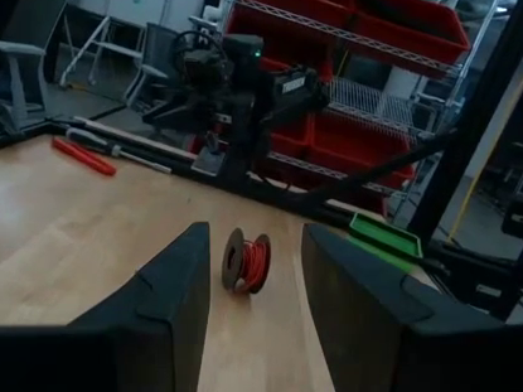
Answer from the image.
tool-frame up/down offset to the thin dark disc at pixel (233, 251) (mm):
187 down
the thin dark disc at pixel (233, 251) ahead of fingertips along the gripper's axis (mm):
306
